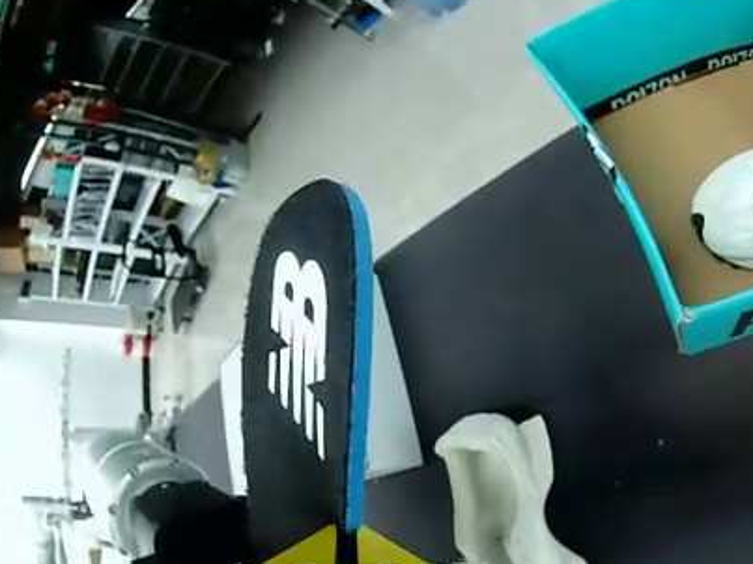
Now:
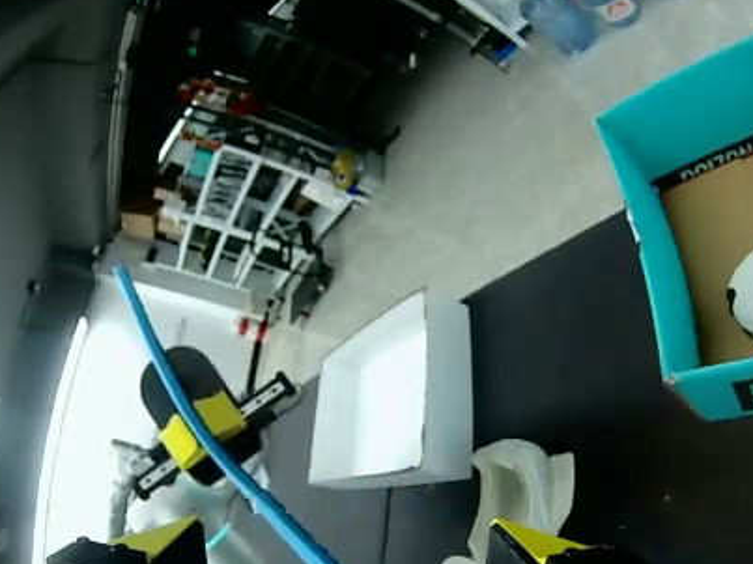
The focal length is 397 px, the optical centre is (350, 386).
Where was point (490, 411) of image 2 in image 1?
[424, 388]
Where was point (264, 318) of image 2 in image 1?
[147, 332]
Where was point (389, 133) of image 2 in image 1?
[250, 120]
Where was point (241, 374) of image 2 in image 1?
[136, 395]
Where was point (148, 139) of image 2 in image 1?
[9, 164]
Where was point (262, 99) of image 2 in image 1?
[119, 104]
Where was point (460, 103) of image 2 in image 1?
[323, 79]
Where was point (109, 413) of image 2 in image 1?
[10, 468]
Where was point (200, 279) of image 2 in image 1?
[77, 304]
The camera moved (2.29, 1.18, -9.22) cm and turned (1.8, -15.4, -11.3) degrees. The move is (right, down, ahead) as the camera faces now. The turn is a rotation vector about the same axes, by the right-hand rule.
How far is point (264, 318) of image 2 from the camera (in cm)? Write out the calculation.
Same point in image 1: (147, 332)
Lens distortion: too large to triangulate
Depth ≈ 520.7 cm
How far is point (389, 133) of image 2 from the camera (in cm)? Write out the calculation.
Same point in image 1: (250, 120)
Lens distortion: too large to triangulate
Depth ≈ 325.1 cm
